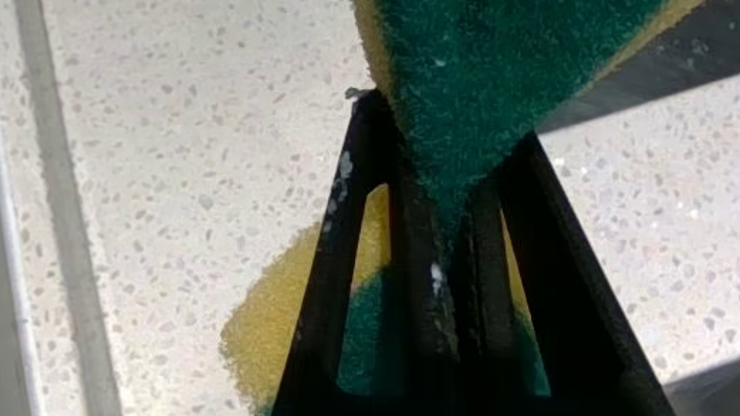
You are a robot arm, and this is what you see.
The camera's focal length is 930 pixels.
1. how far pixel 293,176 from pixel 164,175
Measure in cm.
Straight line: 4.9 cm.
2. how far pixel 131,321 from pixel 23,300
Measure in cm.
Straight line: 4.9 cm.
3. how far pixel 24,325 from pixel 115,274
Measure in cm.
Straight line: 5.5 cm.
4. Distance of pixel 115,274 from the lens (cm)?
I'd estimate 32.8 cm.
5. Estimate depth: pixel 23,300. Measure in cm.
Maybe 27.9 cm.
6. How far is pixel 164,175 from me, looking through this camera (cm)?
34.4 cm, roughly.
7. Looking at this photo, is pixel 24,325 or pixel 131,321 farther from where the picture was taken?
Pixel 131,321 lies farther out.
